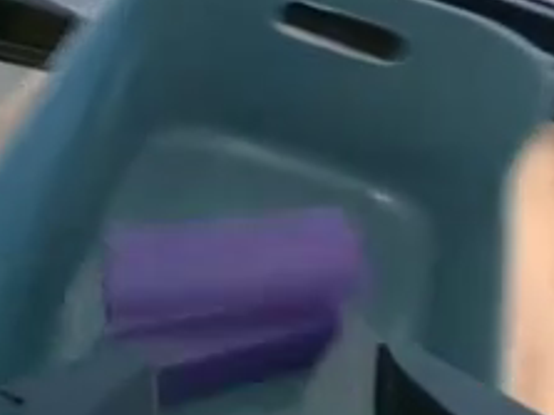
1. Compute the depth of the teal bin located at (247, 100) in camera coordinates. In mm, please. Return JSON.
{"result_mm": 303}
2. If I'm looking through this camera, how far away is the spot at pixel (354, 316)? In mm, please. Return JSON.
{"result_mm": 276}
3. depth of the spot at pixel (433, 152)
In mm, please. Return JSON.
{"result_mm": 300}
4. Give me the range from the camera to the spot at pixel (147, 95). In mm, please. Return JSON.
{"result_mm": 285}
